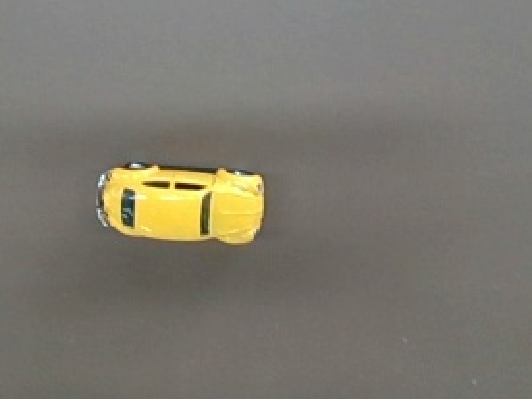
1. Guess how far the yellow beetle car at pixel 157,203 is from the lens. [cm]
Roughly 47.3 cm
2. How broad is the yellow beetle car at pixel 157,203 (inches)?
Roughly 1.9 in
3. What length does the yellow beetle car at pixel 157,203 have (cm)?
Roughly 10.7 cm
